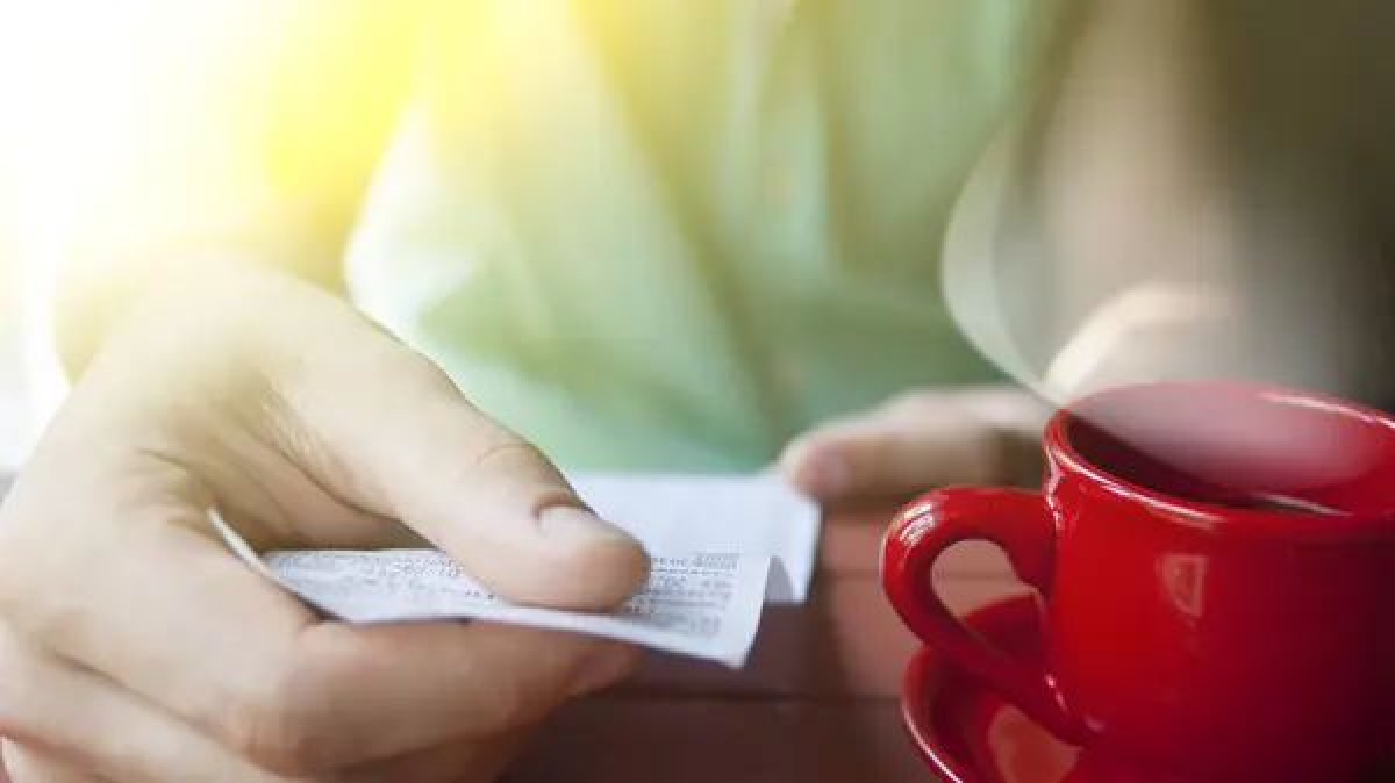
Measure how far the receipt @ (x=675, y=602) and the cup handle @ (x=940, y=623) are from each other.
Options: 14.5 cm | 4.6 cm | 2.6 cm | 8.1 cm
4.6 cm
Measure how far the spot at pixel (x=1224, y=145) and the spot at pixel (x=856, y=256) are from each other.
Options: 24.5 cm | 4.8 cm | 8.3 cm | 14.3 cm
8.3 cm
Measure how far the spot at pixel (x=412, y=391) and the spot at pixel (x=1184, y=312) are from each other.
Options: 39.6 cm | 84.8 cm | 18.5 cm | 181.5 cm
18.5 cm
